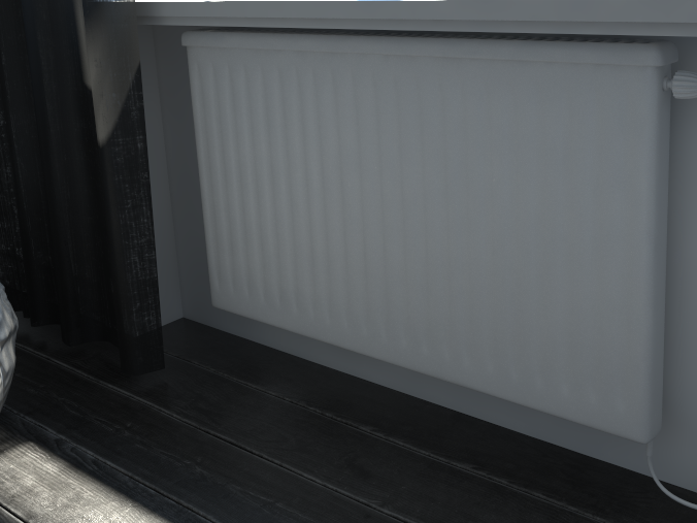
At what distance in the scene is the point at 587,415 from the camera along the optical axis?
4.67 ft

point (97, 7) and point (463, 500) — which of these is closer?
point (463, 500)

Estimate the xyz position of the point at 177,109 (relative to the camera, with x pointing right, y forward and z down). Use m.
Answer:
(-0.38, 2.04, -0.34)

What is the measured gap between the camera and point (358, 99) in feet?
5.08

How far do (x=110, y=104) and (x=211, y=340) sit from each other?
2.04 ft

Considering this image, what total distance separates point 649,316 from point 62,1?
4.19ft

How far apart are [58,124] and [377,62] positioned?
0.76 m

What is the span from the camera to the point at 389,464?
158cm

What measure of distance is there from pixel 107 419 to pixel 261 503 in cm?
44

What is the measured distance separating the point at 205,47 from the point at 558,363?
910 millimetres

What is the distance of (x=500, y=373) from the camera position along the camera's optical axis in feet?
4.97

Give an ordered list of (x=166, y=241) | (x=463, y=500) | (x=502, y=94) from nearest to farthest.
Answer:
(x=502, y=94) → (x=463, y=500) → (x=166, y=241)

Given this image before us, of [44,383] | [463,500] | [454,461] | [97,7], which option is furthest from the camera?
[44,383]

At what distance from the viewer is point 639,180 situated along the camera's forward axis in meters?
1.24

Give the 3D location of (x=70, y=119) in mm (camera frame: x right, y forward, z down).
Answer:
(-579, 1893, -297)

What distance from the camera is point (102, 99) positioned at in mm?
1729

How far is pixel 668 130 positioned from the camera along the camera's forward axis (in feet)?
4.08

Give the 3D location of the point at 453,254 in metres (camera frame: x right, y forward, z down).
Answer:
(0.17, 1.51, -0.01)

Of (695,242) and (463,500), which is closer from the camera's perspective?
(695,242)

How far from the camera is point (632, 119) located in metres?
1.23

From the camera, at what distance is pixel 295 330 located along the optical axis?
183 centimetres

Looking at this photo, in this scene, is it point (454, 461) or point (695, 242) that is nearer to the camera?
point (695, 242)

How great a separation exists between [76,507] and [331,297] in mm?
561
